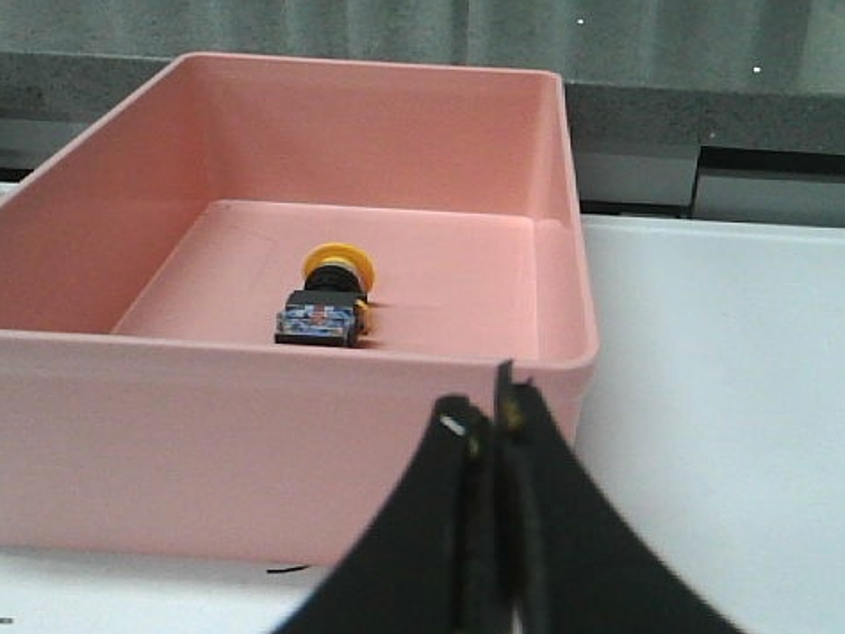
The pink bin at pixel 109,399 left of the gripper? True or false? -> true
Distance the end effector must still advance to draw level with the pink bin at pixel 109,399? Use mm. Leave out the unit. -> 150
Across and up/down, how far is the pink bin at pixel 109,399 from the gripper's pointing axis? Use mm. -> 123 to the left and 85 down
